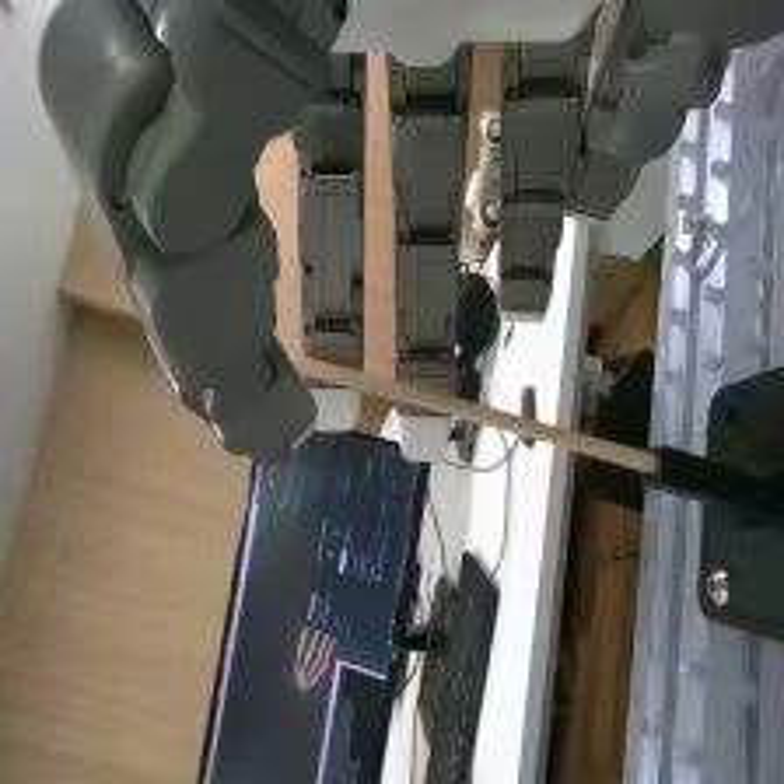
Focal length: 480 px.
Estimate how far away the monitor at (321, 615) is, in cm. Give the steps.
True size ≈ 31.0 cm
Edges: (234, 600), (403, 630)
Size in pixels = √((403 − 234)² + (630 − 600)²) = 172 px
Depth = focal length × true size / size in pixels = 480 × 31.0 / 172 = 86.5 cm
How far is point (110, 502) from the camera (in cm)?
243.7
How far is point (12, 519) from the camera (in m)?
2.335
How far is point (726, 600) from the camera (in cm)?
17.4
